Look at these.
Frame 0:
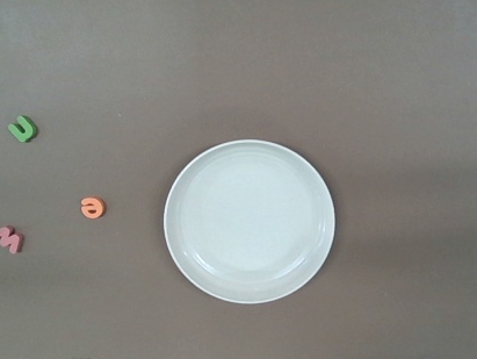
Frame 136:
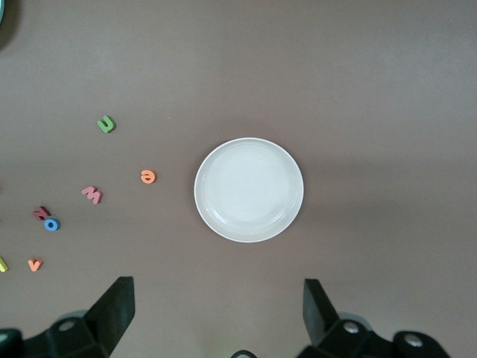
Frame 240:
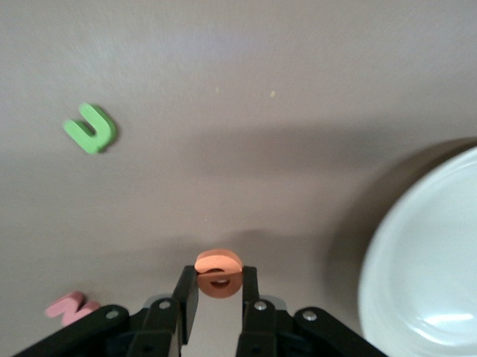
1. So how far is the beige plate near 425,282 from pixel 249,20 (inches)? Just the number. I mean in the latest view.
8.3
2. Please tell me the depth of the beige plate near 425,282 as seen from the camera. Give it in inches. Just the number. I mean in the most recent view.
8.0
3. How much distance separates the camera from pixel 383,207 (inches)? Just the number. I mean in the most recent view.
7.6
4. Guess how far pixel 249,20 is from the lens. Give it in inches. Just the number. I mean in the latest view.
6.5
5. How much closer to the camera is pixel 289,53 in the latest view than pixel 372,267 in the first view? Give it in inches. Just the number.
14.9
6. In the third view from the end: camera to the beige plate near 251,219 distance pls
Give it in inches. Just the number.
21.2
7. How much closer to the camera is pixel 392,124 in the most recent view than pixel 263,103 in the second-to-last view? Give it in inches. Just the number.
12.9
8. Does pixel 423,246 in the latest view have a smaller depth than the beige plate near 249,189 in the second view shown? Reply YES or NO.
YES
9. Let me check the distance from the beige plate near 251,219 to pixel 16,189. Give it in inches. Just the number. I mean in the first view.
11.2
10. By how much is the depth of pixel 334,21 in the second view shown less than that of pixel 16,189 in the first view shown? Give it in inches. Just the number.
2.9
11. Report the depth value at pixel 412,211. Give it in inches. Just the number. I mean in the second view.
21.9
